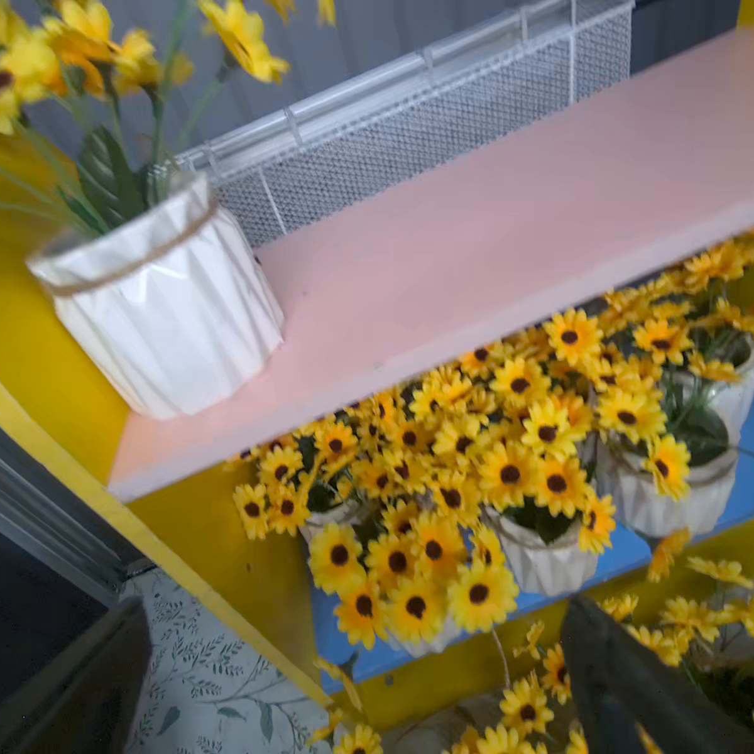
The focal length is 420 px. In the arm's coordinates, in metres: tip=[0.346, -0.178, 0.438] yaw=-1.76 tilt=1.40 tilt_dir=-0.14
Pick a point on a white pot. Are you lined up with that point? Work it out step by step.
White pot: at (162, 296)
Where the gripper would land if lowered vertically: (369, 643)
Error right in the picture ≈ -0.068 m
Error up in the picture ≈ 0.108 m
Picture right, in the arm's axes = (cos(yaw), sin(yaw)) = (cos(-1.76), sin(-1.76)) = (-0.188, -0.982)
Picture up, in the arm's axes = (-sin(yaw), cos(yaw)) = (0.982, -0.188)
Move = error right × picture right + error up × picture up = -0.068 × (-0.188, -0.982) + 0.108 × (0.982, -0.188) = (0.119, 0.046) m
New position = tip + move = (0.346, -0.178) + (0.119, 0.046) = (0.465, -0.132) m
Distance to move = √(0.119² + 0.046²) = 0.128 m
Lined up (within 0.02 m)? 0.128 ≥ 0.02, so no
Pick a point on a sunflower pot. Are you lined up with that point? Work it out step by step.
Sunflower pot: at (652, 514)
Where the gripper would land if lowered vertically: (369, 643)
Error right in the picture ≈ 0.170 m
Error up in the picture ≈ 0.151 m
Picture right, in the arm's axes = (cos(yaw), sin(yaw)) = (cos(-1.76), sin(-1.76)) = (-0.188, -0.982)
Picture up, in the arm's axes = (-sin(yaw), cos(yaw)) = (0.982, -0.188)
Move = error right × picture right + error up × picture up = 0.170 × (-0.188, -0.982) + 0.151 × (0.982, -0.188) = (0.116, -0.195) m
New position = tip + move = (0.346, -0.178) + (0.116, -0.195) = (0.462, -0.373) m
Distance to move = √(0.116² + (-0.195)²) = 0.227 m
Lined up (within 0.02 m)? 0.227 ≥ 0.02, so no
